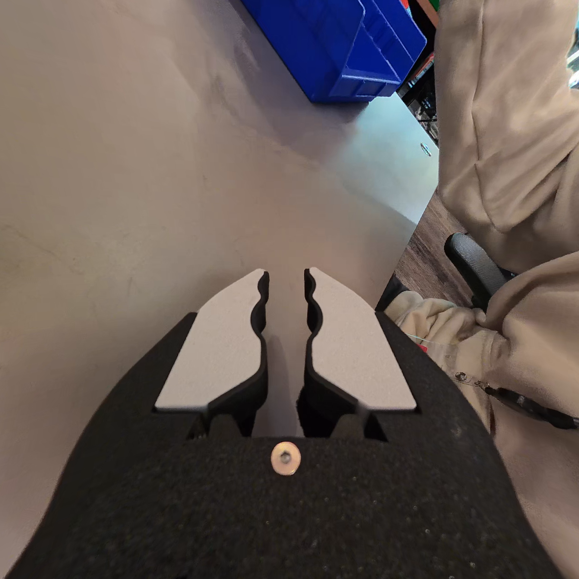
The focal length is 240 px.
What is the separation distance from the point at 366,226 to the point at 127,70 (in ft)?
0.877

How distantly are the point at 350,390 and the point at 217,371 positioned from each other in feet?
0.126

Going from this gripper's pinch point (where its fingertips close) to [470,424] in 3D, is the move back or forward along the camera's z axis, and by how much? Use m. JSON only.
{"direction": "back", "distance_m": 0.085}

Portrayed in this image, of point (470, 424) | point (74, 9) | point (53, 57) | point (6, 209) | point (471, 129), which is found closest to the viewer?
point (470, 424)

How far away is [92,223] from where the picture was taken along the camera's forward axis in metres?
0.147

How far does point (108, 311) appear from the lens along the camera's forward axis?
0.447 feet

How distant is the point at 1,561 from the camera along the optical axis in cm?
9.2

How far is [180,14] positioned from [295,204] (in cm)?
23.4

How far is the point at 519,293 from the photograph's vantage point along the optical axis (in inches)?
11.17

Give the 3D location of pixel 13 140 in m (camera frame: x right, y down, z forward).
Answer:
(-0.159, -0.085, 0.140)

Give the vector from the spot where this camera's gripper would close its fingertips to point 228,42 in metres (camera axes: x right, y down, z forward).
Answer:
(-0.069, -0.277, 0.138)

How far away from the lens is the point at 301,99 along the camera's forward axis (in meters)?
0.324

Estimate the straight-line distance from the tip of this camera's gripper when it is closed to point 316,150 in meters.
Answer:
0.229

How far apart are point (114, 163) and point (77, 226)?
5.5cm

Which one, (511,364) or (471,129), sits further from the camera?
(471,129)

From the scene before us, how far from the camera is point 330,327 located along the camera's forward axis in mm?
87

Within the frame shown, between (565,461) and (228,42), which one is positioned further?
(228,42)

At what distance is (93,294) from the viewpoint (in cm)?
13.5

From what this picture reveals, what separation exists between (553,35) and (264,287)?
340 millimetres

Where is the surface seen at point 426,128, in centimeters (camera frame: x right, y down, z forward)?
(158.7, -186.3, 280.7)

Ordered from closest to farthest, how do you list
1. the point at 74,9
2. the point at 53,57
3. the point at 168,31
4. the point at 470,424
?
the point at 470,424
the point at 53,57
the point at 74,9
the point at 168,31

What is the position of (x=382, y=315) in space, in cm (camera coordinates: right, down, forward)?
(3.6, 1.0, 9.3)

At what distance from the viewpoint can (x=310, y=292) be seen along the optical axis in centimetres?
11.2

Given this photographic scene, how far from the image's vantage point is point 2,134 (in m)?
0.138

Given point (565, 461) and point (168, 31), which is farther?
point (168, 31)

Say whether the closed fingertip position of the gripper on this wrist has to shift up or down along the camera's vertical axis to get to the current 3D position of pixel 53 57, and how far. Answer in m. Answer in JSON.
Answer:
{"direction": "up", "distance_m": 0.151}

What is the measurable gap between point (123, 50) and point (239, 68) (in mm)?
122
